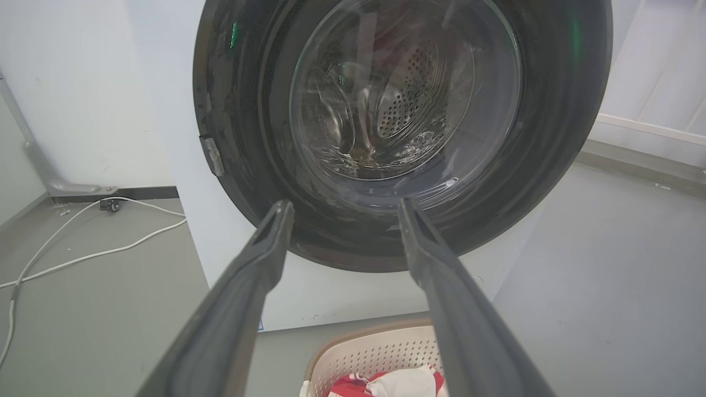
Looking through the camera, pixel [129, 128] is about 87.6 cm away.
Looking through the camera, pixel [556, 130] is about 36.2 cm away.
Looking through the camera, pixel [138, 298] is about 65.8 cm away.
